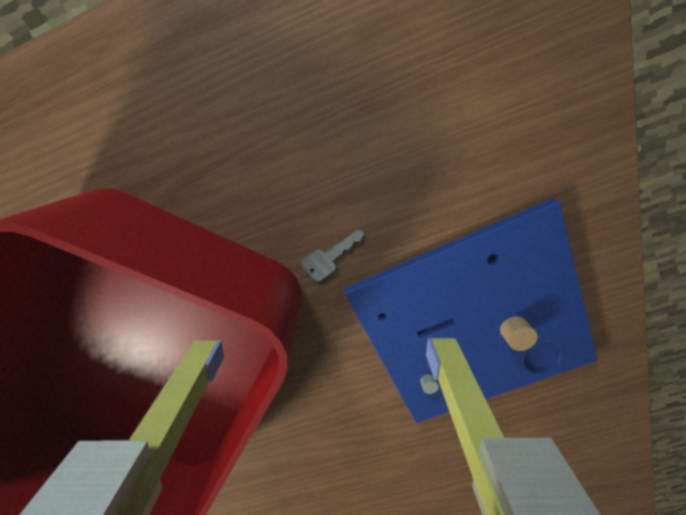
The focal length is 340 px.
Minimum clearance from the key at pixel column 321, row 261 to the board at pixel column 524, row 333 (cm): 1.9 centimeters
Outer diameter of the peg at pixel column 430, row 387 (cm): 1.3 centimeters
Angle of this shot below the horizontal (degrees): 67 deg
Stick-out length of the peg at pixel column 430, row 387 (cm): 0.9 centimeters
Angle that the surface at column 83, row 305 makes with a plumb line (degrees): 90 deg
